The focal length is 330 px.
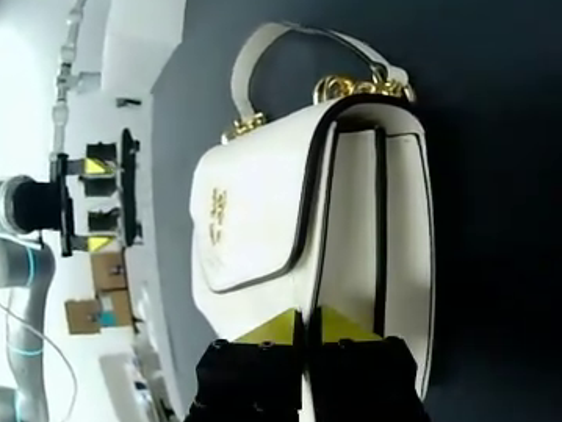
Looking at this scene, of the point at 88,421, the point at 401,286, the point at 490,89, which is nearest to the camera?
the point at 490,89

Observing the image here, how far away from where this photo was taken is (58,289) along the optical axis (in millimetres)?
2415

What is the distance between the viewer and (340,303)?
13.1 cm

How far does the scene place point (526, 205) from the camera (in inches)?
3.87

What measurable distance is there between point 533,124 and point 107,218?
243.8 centimetres

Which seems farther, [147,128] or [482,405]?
[147,128]

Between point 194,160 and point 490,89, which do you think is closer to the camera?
point 490,89

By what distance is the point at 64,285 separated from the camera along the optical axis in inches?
96.29

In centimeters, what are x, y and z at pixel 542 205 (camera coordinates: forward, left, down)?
(9.3, -9.4, 0.0)

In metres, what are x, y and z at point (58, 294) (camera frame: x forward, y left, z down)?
(2.417, 1.991, 0.785)

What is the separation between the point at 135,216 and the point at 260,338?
192.4 cm

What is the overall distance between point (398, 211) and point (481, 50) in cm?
7.8

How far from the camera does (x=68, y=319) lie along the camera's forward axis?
2073 mm

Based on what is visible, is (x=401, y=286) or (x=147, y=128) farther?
(x=147, y=128)

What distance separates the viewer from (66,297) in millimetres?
2455

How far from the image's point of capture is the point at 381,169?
0.426ft

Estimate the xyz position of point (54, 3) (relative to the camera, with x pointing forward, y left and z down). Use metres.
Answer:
(2.202, 2.303, -1.944)

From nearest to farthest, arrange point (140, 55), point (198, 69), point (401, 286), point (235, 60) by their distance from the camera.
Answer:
point (401, 286), point (235, 60), point (198, 69), point (140, 55)

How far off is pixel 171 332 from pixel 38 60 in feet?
9.806

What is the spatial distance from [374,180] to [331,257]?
0.036 m

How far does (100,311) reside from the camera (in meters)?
2.272

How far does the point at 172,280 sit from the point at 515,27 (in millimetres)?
633

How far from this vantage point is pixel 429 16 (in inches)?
4.89
